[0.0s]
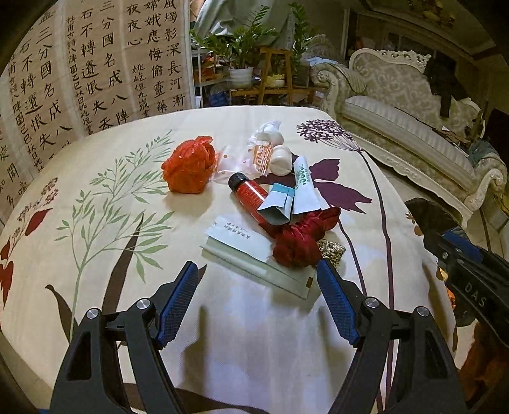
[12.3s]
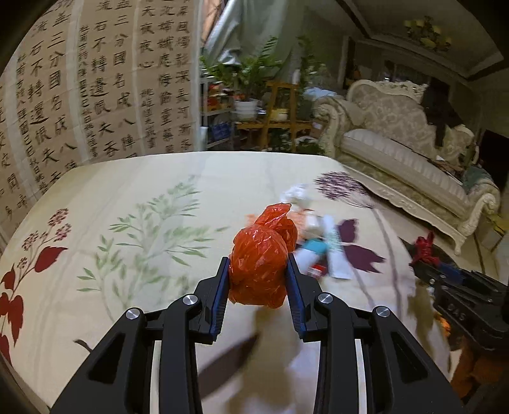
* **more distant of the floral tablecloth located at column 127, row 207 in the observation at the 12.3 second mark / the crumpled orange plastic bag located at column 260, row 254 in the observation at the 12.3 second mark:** The floral tablecloth
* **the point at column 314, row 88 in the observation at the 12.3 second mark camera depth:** 238.4 centimetres
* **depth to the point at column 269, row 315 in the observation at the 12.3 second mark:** 16.2 centimetres
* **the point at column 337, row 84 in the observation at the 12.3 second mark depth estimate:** 325.3 centimetres
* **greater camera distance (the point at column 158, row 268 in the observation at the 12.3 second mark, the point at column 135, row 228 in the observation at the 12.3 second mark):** The point at column 135, row 228 in the observation at the 12.3 second mark
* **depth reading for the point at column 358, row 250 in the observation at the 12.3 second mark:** 22.6 centimetres
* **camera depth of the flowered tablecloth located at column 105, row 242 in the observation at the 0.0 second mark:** 14.9 centimetres
